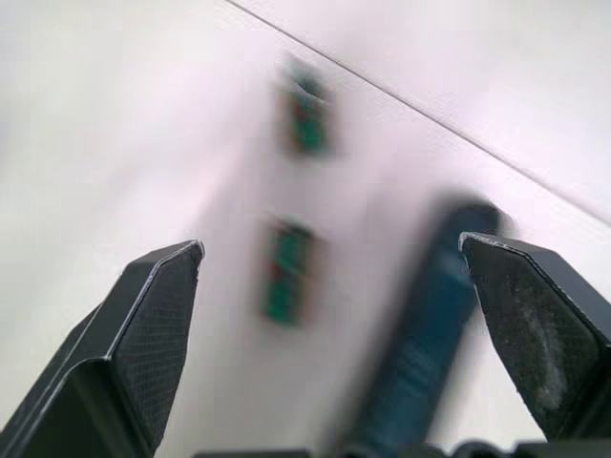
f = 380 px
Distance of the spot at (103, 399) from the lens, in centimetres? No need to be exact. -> It's roughly 6 cm from the lens.
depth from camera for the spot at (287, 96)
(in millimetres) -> The camera is 212 mm from the spot at (287, 96).
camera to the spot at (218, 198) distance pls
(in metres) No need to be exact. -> I'd say 0.19 m.
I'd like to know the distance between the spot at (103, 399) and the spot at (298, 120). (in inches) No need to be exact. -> Around 7 in.
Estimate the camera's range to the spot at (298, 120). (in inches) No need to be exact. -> Roughly 8 in from the viewpoint.
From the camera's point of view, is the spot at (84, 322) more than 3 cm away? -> yes
